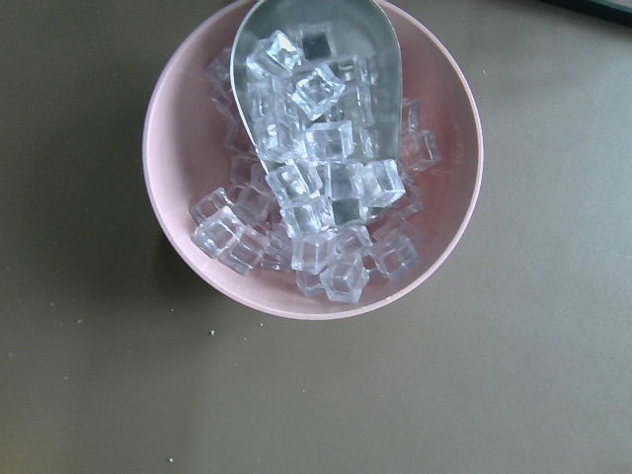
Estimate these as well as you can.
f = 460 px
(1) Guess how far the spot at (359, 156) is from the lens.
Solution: 27 cm.
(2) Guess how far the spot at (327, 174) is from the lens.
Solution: 27 cm.
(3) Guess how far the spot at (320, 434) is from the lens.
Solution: 35 cm.
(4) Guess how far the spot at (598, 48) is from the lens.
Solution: 39 cm.
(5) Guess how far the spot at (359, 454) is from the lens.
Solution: 35 cm.
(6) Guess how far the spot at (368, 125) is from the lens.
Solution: 28 cm.
